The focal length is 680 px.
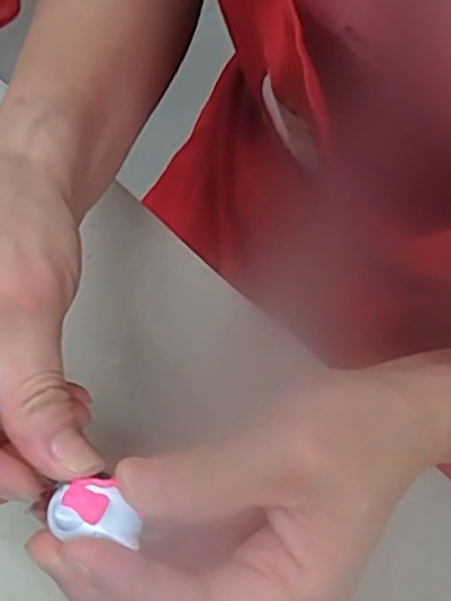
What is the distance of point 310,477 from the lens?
19.0 centimetres

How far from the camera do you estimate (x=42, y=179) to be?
0.224 metres

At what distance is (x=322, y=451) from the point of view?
192 millimetres

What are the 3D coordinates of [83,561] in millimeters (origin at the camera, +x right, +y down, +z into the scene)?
(-36, 68, 171)

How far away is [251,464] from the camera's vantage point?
0.194 metres

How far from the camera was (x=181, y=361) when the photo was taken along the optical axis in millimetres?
248

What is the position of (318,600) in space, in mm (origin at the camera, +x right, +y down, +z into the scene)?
(27, 86, 186)

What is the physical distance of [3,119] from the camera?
0.794 feet

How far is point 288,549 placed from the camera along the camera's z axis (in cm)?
19.3

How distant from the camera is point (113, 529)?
18.2cm

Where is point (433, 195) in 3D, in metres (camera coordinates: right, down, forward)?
(0.082, -0.039, 0.269)

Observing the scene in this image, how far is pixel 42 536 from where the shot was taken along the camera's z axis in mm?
185
